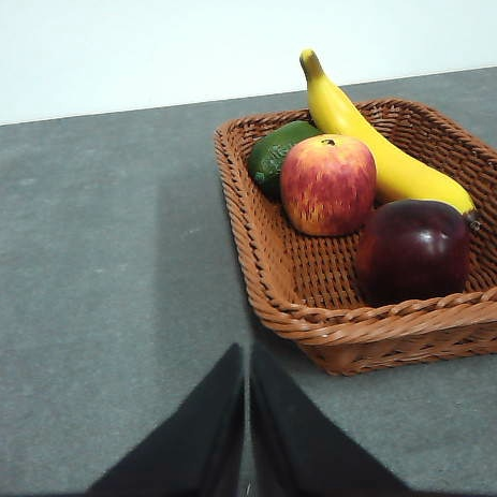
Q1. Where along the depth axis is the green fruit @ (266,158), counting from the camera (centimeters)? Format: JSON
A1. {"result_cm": 39.0}

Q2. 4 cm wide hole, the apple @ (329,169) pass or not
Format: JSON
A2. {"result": false}

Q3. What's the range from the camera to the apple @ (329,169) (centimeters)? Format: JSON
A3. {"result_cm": 32.6}

